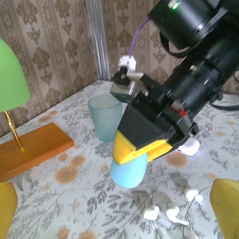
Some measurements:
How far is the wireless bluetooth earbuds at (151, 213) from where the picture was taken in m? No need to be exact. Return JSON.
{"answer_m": 0.28}

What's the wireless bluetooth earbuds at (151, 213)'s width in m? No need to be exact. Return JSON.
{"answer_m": 0.02}

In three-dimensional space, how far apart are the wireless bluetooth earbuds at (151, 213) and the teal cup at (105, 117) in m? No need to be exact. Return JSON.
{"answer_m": 0.20}

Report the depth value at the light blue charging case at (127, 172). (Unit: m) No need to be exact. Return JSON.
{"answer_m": 0.23}

